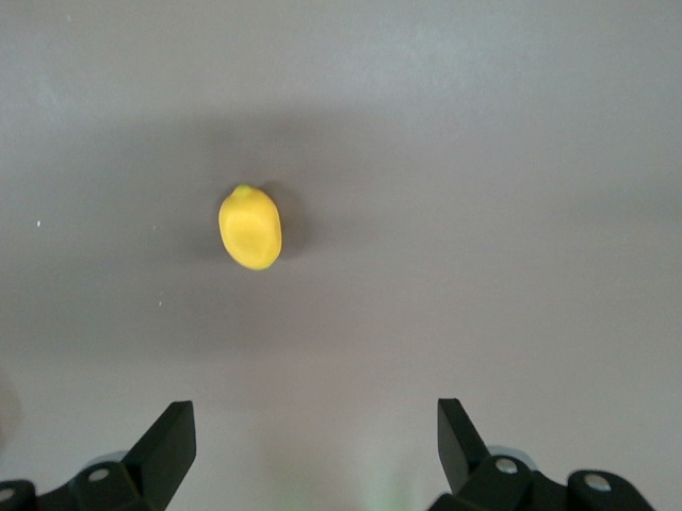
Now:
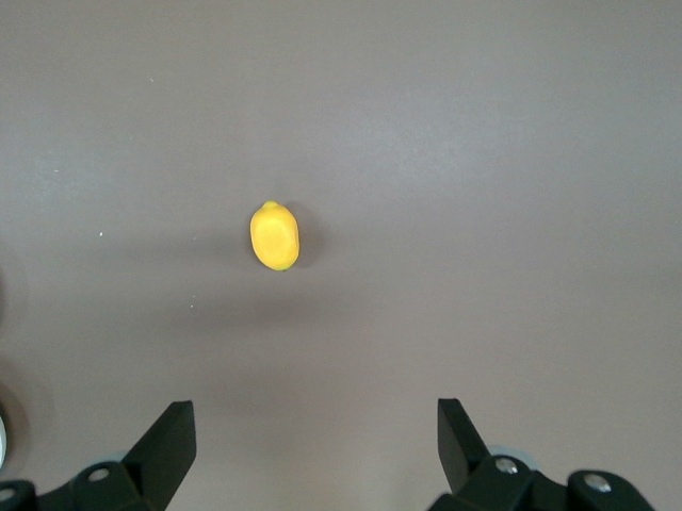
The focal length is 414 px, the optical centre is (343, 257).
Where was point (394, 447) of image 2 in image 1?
[392, 437]
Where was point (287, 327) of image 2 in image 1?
[272, 323]
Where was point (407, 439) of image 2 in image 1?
[406, 429]
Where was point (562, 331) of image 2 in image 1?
[584, 324]
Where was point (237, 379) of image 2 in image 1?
[219, 376]
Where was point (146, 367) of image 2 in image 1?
[117, 365]
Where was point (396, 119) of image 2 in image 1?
[403, 73]
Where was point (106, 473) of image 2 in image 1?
on the gripper
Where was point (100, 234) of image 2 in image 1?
[38, 224]
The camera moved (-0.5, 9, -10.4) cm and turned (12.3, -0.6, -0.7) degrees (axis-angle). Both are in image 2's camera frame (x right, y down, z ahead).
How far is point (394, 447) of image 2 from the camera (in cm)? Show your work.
Match in image 1: (392, 437)
Lens distortion: small
Without the rotation = (392, 437) rotated by (-12.3, 0.6, 0.7) degrees = (400, 557)
Disparity in y = 557 - 447 = 110 px
Pixels from centre = 557 - 257 = 300 px
Depth = (focal length * move down - pixels from centre * move ahead) / disparity = (414 * 9 - 300 * (-10.4)) / 110 = (3726 - (-3120)) / 110 = 6846 / 110 = 62.2 cm
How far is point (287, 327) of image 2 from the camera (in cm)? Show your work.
Match in image 1: (272, 323)
Lens distortion: small
Without the rotation = (272, 323) rotated by (-12.3, 0.6, 0.7) degrees = (271, 418)
Disparity in y = 418 - 327 = 91 px
Pixels from centre = 418 - 257 = 161 px
Depth = (focal length * move down - pixels from centre * move ahead) / disparity = (414 * 9 - 161 * (-10.4)) / 91 = (3726 - (-1674.4)) / 91 = 5400.4 / 91 = 59.3 cm
